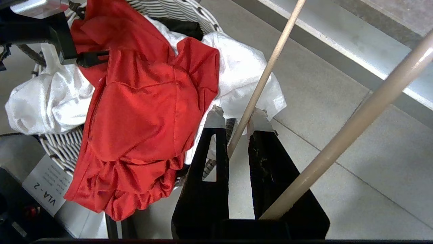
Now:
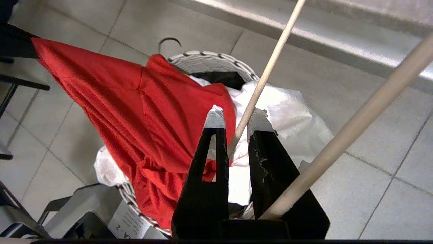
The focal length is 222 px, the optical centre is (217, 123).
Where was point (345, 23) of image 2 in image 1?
out of view
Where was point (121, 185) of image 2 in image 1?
[43, 135]
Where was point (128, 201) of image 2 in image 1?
[52, 154]
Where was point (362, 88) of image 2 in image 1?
[312, 71]
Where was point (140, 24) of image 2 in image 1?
out of view
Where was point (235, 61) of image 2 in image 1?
[199, 7]
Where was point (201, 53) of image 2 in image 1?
out of view
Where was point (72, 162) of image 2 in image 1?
out of view
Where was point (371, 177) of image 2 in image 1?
[306, 154]
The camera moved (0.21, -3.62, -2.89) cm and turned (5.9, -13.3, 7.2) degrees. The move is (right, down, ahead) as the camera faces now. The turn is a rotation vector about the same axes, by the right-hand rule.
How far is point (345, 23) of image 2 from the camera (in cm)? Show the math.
In image 1: out of view, so can't triangulate
Depth by eye ≈ 48.5 cm
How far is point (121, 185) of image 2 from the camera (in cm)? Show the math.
In image 1: (43, 135)
Lens distortion: small
With the camera's turn undone = (43, 135) rotated by (-5.9, 13.3, -7.2) degrees = (116, 171)
Parallax in y = 171 - 185 = -14 px
Pixels from centre = 171 - 123 = 48 px
Depth = (focal length × move down - pixels from centre × move ahead) / parallax = (222 × (-3.62) - 48 × (-2.89)) / (-14) = (-803.64 - (-138.72)) / (-14) = -664.92 / (-14) = 47.5 cm
